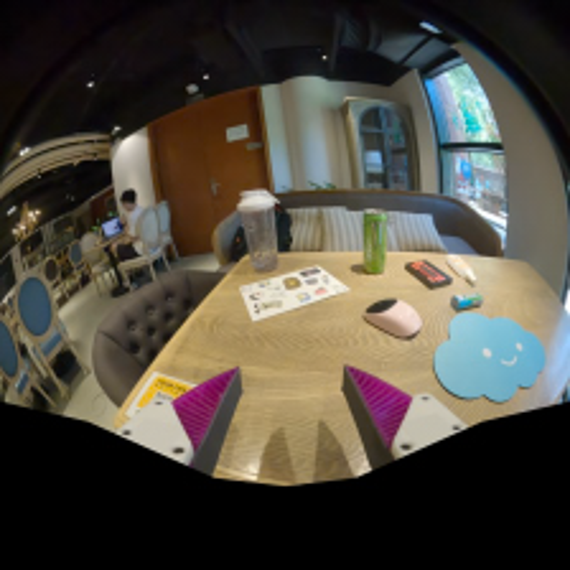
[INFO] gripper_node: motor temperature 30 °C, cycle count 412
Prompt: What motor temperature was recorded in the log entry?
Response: The recorded motor temperature was 30 °C.

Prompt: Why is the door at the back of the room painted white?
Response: The door is brown, not white.

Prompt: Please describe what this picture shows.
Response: The picture shows a wooden table holding various small items in a café-like room, with two gripper fingers in the foreground and a person seated at a laptop in the background.

Prompt: what depth is the printed sheet at 293,288 at
Response: About 0.50 m.

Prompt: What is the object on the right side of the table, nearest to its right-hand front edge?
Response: It is a light blue cloud-shaped mat with a smiling face.

